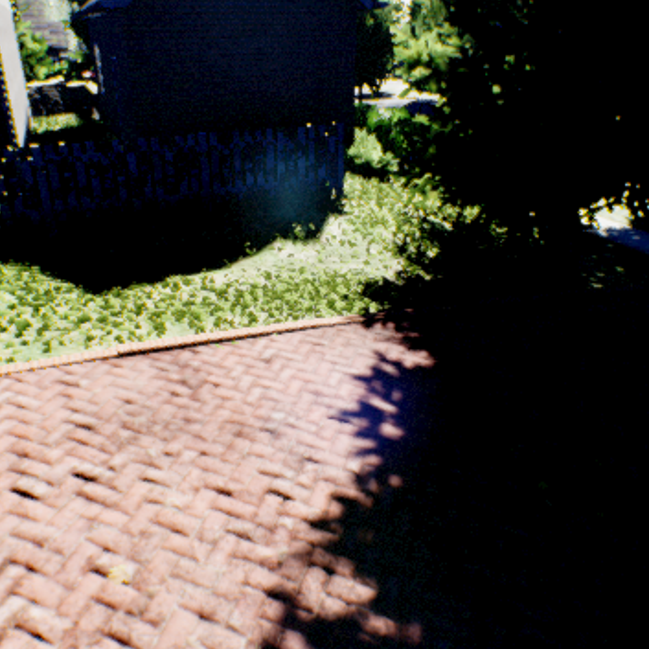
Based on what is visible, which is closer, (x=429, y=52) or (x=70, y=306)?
(x=70, y=306)

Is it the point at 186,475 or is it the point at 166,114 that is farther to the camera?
the point at 166,114

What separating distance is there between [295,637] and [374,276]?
660 centimetres

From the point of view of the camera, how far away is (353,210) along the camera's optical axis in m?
11.2

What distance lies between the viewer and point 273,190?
1089cm

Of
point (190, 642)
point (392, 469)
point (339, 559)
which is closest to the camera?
point (190, 642)

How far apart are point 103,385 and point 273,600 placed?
9.88 ft

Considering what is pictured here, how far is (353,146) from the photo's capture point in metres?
14.4

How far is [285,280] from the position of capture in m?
8.96

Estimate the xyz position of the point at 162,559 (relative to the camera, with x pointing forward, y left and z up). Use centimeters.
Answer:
(402, 109, -155)

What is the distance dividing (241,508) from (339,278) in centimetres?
534

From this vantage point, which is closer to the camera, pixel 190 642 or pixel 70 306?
pixel 190 642

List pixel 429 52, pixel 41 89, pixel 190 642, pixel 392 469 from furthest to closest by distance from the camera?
pixel 41 89 > pixel 429 52 > pixel 392 469 > pixel 190 642

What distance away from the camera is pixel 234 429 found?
5386 mm

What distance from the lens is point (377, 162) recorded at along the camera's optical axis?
14.1 meters

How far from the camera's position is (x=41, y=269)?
27.7ft

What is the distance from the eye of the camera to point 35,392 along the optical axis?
5669 mm

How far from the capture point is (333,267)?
383 inches

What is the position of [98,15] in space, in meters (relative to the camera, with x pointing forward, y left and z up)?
(14.87, 6.00, 8.19)

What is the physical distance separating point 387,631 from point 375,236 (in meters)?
7.70

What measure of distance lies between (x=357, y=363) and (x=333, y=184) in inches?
223

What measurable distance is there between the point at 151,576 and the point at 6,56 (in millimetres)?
12454

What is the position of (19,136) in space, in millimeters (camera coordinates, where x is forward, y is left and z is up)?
(11765, 6325, 3897)
